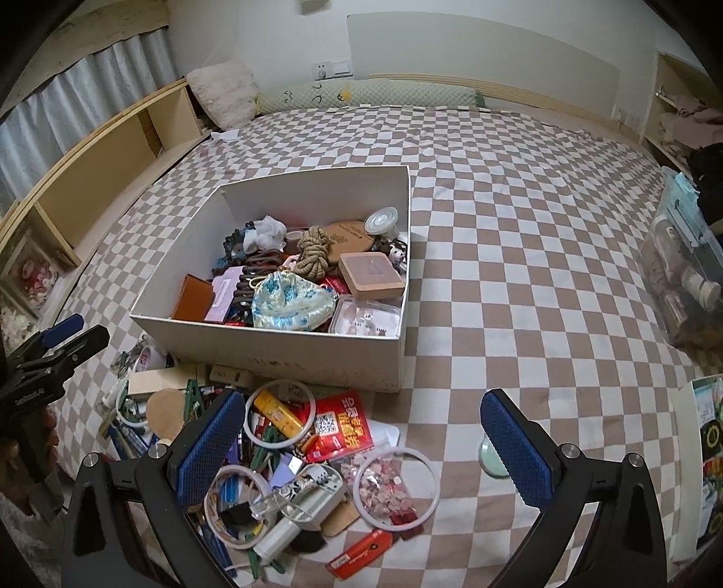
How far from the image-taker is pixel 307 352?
0.223 meters

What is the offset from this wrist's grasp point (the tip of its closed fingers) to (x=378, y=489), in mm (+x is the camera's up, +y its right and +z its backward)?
(-121, 12, -82)

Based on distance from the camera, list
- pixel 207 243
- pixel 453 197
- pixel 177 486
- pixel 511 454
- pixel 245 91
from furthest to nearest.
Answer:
pixel 245 91 → pixel 453 197 → pixel 207 243 → pixel 511 454 → pixel 177 486

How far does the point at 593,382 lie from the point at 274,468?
1.228 ft

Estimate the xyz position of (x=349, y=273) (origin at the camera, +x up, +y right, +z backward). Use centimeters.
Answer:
(4.3, -1.6, -31.7)

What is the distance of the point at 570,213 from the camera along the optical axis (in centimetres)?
41.6

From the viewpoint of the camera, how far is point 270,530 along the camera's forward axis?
0.178 metres

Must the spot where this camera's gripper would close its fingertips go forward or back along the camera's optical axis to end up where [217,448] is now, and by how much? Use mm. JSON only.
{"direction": "back", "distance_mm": 51}

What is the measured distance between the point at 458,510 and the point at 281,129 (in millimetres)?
1056

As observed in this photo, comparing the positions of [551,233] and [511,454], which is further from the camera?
[551,233]

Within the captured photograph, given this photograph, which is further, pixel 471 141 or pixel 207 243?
pixel 471 141

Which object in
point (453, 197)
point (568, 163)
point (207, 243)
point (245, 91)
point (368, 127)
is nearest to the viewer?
point (207, 243)

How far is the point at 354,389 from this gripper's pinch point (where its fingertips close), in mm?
157

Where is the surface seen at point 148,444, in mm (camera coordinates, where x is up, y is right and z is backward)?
(-176, -286, -256)

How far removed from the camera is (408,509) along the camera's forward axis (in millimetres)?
203

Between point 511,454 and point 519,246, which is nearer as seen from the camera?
point 511,454

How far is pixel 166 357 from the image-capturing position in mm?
319

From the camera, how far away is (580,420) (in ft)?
0.741

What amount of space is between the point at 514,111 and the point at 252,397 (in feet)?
3.823

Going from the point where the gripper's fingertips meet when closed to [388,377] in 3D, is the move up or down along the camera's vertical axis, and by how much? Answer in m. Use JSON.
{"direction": "down", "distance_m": 0.024}

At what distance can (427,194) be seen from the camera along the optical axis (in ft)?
1.549

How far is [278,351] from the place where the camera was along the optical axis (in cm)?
23.2

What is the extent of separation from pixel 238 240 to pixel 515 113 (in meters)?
0.982

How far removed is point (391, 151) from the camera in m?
0.584

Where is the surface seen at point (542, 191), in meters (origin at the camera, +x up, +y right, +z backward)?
(0.251, 0.374, -0.459)

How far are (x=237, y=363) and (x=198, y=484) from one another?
23.8 centimetres

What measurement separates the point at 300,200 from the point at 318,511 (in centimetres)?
40.3
